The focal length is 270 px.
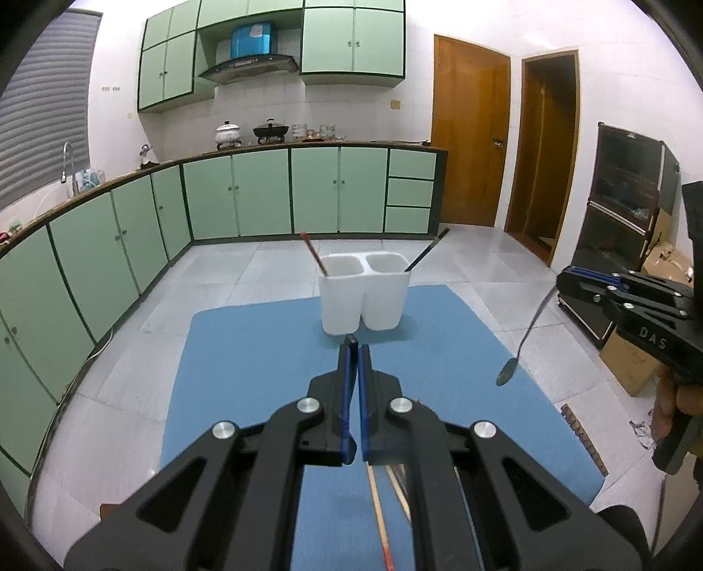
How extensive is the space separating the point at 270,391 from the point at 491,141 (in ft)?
9.800

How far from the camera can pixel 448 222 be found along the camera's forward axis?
8.992ft

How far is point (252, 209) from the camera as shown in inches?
78.98

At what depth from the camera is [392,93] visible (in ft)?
6.600

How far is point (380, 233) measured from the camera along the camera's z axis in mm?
2191

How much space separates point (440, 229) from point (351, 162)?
3.814 ft

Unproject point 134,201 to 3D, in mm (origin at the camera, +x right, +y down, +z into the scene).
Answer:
(-1377, -542, 1216)

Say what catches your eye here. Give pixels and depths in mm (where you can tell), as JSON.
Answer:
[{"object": "metal spoon", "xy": [521, 341]}, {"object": "red-tipped chopstick", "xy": [313, 253]}, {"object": "white two-compartment utensil holder", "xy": [363, 293], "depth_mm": 436}, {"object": "dark utensil", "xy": [425, 256]}, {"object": "dark cabinet", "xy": [628, 211]}, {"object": "blue mat", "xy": [246, 352], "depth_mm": 421}]

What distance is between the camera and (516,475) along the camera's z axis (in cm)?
4.6

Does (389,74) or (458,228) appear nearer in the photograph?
(389,74)

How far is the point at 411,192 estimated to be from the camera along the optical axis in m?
2.011

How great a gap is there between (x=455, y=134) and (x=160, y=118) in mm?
3045

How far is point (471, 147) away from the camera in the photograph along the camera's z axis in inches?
90.81

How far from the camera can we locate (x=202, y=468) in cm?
4.9

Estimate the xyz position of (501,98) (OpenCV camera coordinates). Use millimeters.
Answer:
(1561, -1997, 1989)

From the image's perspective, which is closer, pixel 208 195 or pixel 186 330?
pixel 186 330

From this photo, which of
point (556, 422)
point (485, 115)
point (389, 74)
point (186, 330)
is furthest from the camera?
point (485, 115)

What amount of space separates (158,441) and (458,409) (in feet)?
3.234
